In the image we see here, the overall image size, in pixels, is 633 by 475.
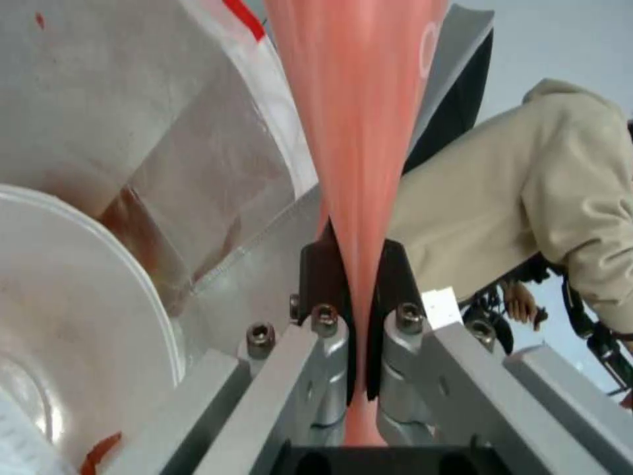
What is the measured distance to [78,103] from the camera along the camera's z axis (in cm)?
23.4

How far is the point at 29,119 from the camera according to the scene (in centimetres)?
22.7

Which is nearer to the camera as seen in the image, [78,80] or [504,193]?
[78,80]

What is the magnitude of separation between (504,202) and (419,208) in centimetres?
21.5

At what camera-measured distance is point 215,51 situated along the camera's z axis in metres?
0.22

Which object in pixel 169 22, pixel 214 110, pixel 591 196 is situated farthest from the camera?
pixel 591 196

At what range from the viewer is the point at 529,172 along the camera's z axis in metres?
0.80

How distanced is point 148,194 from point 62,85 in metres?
0.09

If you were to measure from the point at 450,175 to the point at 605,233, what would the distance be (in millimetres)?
350

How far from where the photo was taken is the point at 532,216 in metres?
0.79

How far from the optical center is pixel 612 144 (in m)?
0.73

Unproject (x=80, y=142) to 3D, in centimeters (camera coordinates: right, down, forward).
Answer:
(-19.1, -5.6, 25.5)

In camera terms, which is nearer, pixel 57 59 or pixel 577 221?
pixel 57 59

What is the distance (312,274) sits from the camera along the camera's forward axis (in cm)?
11.2

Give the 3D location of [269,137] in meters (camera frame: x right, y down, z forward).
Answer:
(-0.038, -0.057, 0.247)

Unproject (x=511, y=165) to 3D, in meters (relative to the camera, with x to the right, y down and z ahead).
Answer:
(0.503, -0.136, 0.833)

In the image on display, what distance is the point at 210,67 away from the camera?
22.9 centimetres

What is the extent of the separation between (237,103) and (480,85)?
146.6 cm

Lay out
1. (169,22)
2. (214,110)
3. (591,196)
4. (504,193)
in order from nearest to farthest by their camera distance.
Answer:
(169,22) → (214,110) → (591,196) → (504,193)

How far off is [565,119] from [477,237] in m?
0.29

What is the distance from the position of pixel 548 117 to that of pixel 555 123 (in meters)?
0.02

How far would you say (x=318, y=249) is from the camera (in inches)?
4.73

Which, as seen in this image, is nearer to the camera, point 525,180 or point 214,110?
point 214,110
